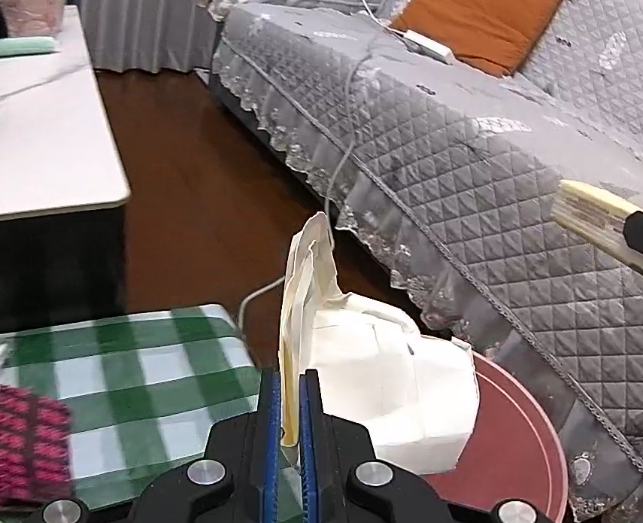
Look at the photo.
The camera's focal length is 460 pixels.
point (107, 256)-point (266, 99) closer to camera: Point (107, 256)
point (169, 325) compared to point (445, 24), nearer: Point (169, 325)
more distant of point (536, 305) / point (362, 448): Point (536, 305)
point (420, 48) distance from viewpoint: 117 cm
